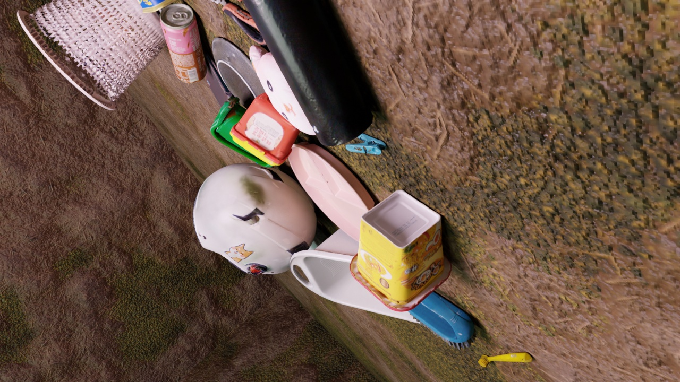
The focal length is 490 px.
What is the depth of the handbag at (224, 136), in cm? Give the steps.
Opposite edges: (231, 96), (264, 166)
True size ≈ 13.3 cm
Apparent size = √((264 - 231)² + (166 - 96)²) = 77 px
Distance = focal length · true size / apparent size = 490 · 13.3 / 77 = 84.6 cm
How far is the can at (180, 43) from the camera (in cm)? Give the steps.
Opposite edges: (172, 3), (194, 82)
True size ≈ 14.5 cm
Apparent size = √((194 - 172)² + (82 - 3)²) = 82 px
Distance = focal length · true size / apparent size = 490 · 14.5 / 82 = 86.6 cm
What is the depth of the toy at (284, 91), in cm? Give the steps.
Opposite edges: (253, 45), (302, 132)
True size ≈ 13.3 cm
Apparent size = √((302 - 253)² + (132 - 45)²) = 100 px
Distance = focal length · true size / apparent size = 490 · 13.3 / 100 = 65.2 cm
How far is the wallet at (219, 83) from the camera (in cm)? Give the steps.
Opposite edges: (205, 55), (229, 98)
True size ≈ 9.7 cm
Apparent size = √((229 - 205)² + (98 - 55)²) = 49 px
Distance = focal length · true size / apparent size = 490 · 9.7 / 49 = 97.0 cm
